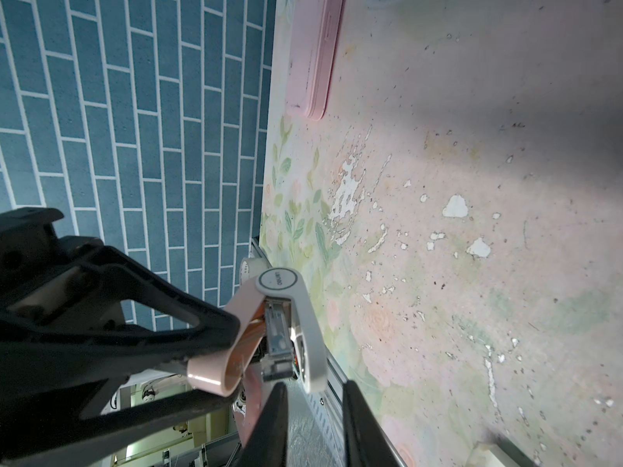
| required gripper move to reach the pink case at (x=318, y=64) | 0.6 inches right, 5.1 inches up, 13.5 inches forward |
